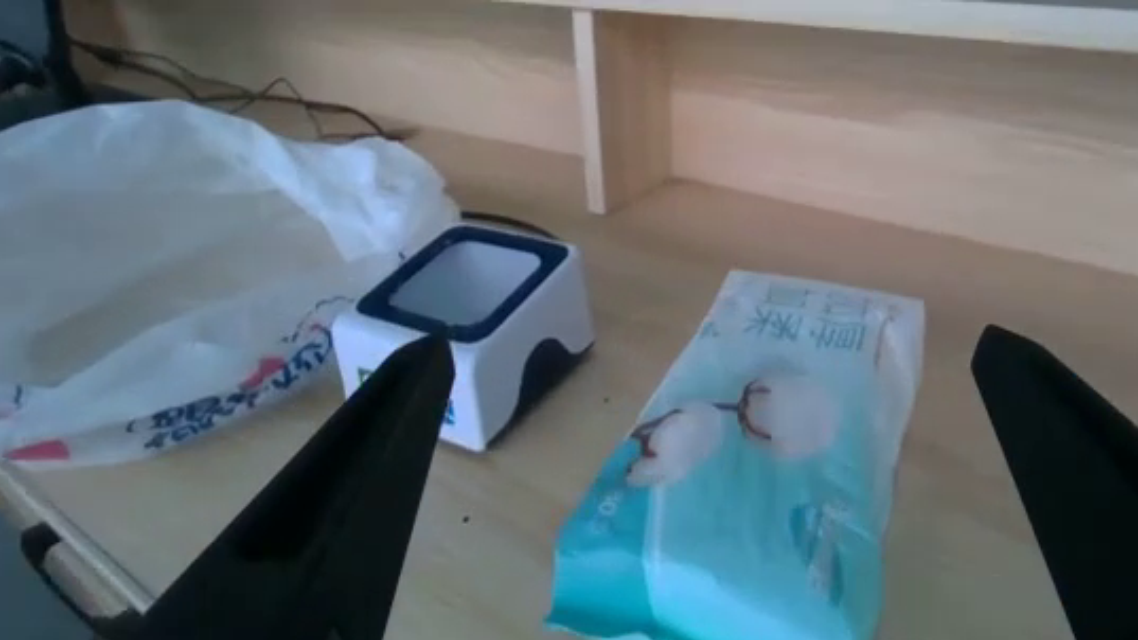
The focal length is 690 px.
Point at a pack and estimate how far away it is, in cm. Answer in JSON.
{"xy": [747, 499], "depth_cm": 24.5}
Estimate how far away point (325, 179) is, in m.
0.515
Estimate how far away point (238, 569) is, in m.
0.072
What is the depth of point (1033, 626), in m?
0.273
